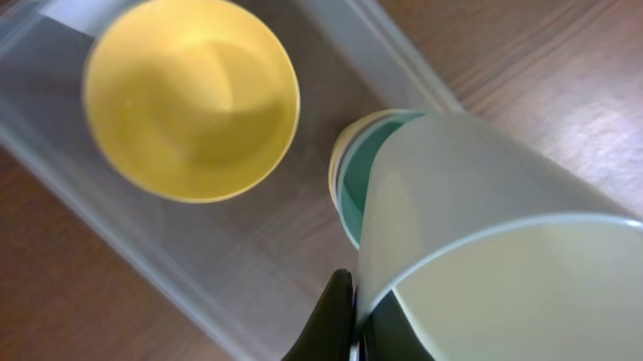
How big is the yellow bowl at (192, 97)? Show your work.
Real size ≈ 12.2 cm
Opposite edges: (115, 21), (267, 174)
Size in pixels = √((267 − 115)² + (174 − 21)²) = 216 px
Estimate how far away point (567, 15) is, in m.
0.30
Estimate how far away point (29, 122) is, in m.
0.27
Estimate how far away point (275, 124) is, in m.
0.25
